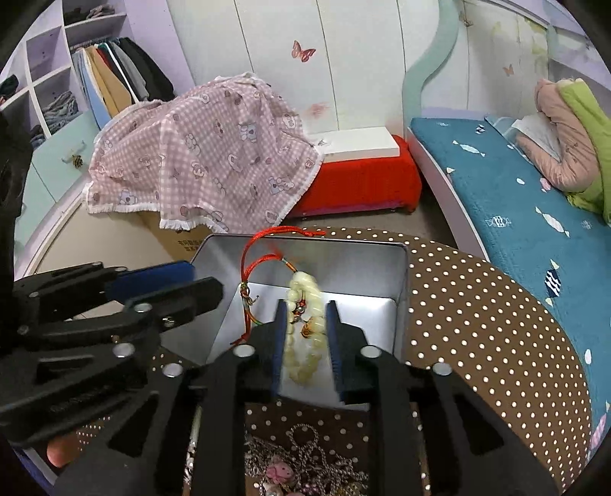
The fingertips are 51 millimetres off the tabletop.
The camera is 170 millimetres above the tabletop.
